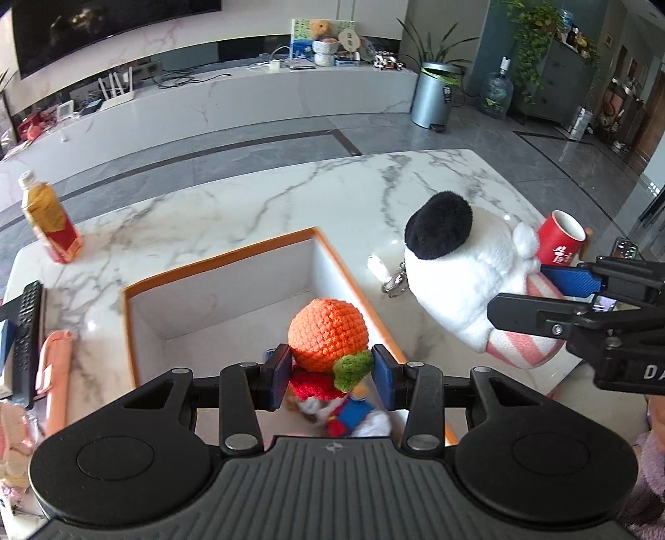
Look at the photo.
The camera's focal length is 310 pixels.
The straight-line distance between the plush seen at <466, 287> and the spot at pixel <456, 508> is 124 mm.
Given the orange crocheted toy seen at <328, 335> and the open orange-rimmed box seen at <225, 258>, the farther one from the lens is the open orange-rimmed box.
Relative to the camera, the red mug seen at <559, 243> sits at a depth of 438 mm.
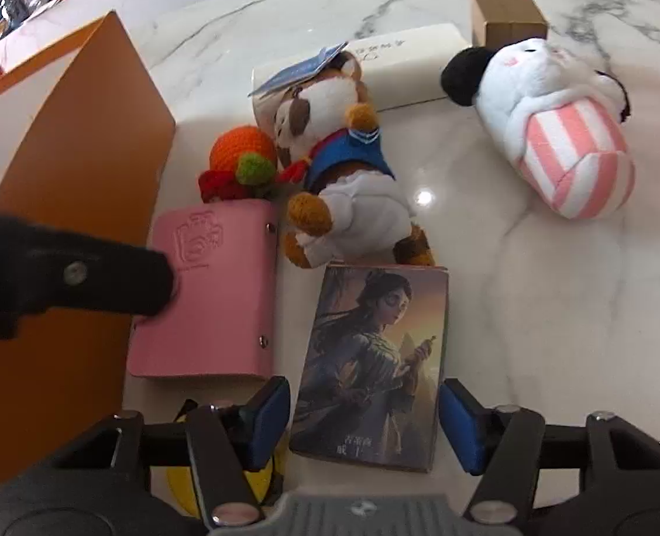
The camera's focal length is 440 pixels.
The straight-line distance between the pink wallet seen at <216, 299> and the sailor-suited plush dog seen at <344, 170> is 89 mm.
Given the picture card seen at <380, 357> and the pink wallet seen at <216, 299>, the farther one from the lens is the pink wallet.
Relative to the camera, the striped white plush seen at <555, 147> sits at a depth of 177 mm.
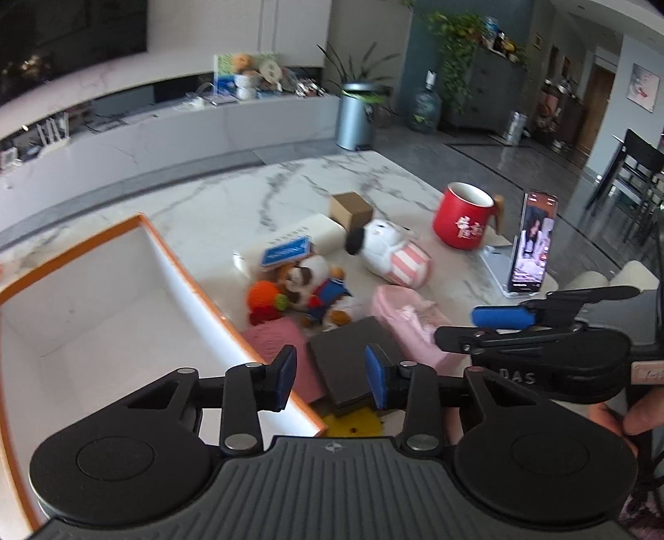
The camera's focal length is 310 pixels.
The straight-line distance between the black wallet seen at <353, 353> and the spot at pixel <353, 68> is 2196 mm.
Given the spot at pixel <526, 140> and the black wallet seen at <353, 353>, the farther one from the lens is the spot at pixel <526, 140>.
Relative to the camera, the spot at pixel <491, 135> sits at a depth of 2941 mm.
